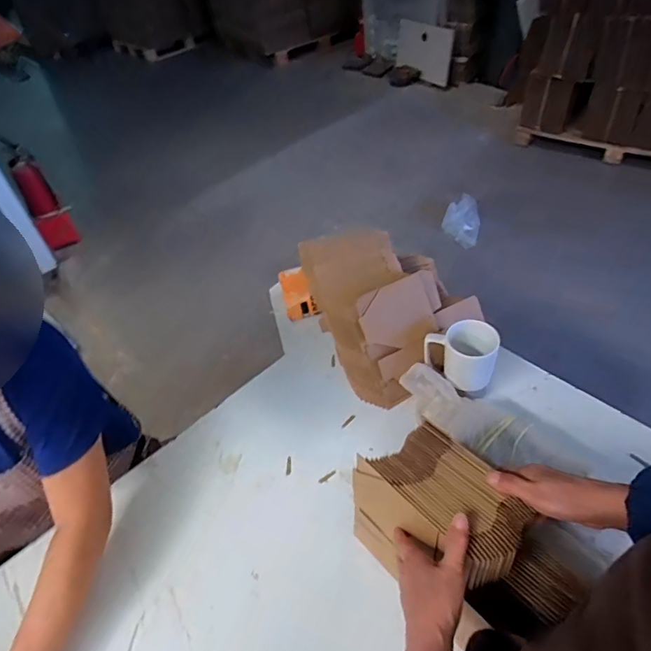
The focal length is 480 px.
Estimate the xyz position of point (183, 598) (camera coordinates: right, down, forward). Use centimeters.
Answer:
(-19.9, 38.3, 68.7)

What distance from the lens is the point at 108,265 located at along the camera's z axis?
2.01 m

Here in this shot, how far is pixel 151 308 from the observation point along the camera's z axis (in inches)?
77.89

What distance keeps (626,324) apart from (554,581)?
139.6cm

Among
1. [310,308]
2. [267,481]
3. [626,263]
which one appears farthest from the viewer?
[626,263]

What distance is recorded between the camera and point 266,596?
2.223ft

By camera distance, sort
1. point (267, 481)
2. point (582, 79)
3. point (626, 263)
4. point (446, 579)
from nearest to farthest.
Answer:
1. point (446, 579)
2. point (267, 481)
3. point (582, 79)
4. point (626, 263)

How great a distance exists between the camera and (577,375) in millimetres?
1690

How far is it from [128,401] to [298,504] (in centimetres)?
149.0

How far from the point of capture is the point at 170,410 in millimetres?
2067

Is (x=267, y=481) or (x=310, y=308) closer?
(x=267, y=481)

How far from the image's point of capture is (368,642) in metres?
0.63

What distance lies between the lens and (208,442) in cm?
84.3

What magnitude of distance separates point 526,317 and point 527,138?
0.70 m

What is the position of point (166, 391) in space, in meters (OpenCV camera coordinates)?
(-0.670, 0.280, 2.059)

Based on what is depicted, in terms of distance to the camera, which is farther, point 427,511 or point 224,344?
point 224,344

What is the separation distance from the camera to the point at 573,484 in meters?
0.49

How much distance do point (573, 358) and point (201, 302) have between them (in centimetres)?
145.2

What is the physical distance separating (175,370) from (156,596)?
143.3 centimetres

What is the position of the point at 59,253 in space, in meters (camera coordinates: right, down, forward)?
(-1.190, -0.322, 2.205)

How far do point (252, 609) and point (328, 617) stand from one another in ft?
0.34

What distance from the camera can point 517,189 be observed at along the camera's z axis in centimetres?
185.2

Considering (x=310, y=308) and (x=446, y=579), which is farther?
(x=310, y=308)
